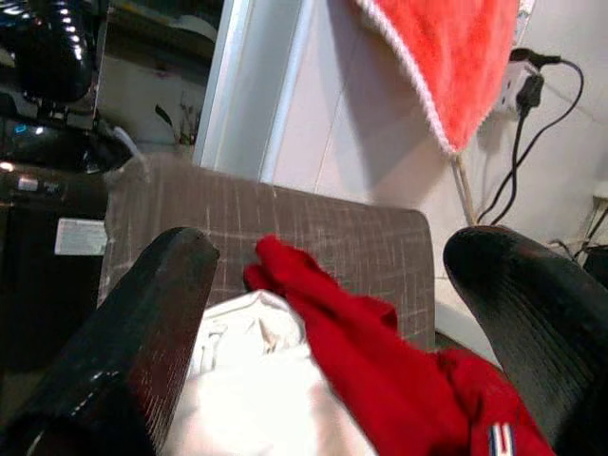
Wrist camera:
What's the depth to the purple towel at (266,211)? can't see any purple towel
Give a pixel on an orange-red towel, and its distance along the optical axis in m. (446,57), 0.367 metres
